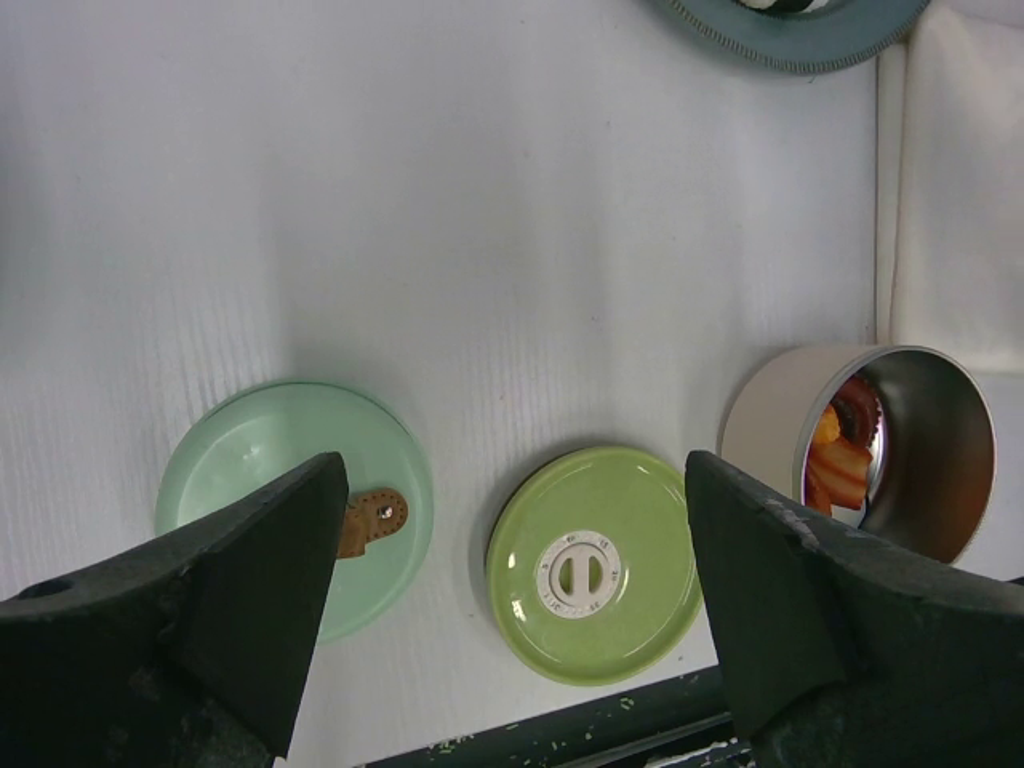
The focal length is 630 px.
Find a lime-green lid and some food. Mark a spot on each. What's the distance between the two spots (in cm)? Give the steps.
Lime-green lid: at (592, 568), depth ≈ 29.5 cm
Food: at (844, 432), depth ≈ 32.6 cm
Gap across the image ≈ 14.9 cm
Depth gap = 32.6 − 29.5 = 3.1 cm
Total distance = √(gap across the image² + depth gap²) = √(14.9² + 3.1²) = 15.2 cm
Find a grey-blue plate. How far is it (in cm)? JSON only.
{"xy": [840, 36], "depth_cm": 30.6}
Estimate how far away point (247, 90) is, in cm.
24.5
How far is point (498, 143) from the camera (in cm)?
27.7
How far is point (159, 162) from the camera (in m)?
0.237
